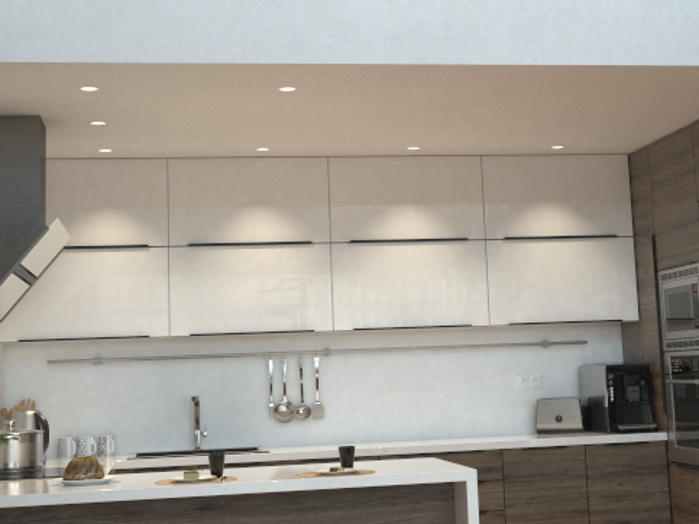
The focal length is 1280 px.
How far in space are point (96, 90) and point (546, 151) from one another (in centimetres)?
280

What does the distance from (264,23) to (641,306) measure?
125 inches

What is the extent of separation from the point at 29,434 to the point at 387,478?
1794 millimetres

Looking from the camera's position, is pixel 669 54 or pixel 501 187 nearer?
pixel 669 54

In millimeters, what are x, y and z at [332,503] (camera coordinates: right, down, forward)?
(-63, 913, 4971)

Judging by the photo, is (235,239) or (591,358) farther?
(591,358)

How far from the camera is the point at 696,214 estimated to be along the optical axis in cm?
632

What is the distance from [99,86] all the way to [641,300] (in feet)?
11.2

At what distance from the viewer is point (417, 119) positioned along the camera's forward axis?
19.8ft

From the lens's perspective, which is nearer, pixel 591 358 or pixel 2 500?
pixel 2 500

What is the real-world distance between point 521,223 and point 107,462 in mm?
2544

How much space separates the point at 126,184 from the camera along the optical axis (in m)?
6.83

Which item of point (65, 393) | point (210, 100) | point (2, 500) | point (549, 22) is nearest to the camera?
point (2, 500)

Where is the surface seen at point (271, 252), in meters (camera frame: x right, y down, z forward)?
(-0.42, -0.05, 6.90)

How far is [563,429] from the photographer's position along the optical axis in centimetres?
716

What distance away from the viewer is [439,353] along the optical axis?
730 cm

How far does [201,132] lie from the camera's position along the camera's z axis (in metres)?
6.20

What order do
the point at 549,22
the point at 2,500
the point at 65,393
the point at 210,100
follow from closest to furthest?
the point at 2,500, the point at 549,22, the point at 210,100, the point at 65,393

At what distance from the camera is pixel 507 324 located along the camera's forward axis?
703 centimetres

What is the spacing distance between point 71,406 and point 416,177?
2.22 m

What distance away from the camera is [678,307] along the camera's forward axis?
7.53 meters

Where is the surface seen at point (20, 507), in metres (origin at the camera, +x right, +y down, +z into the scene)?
(-1.19, 0.89, 4.82)

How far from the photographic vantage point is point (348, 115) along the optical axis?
589cm
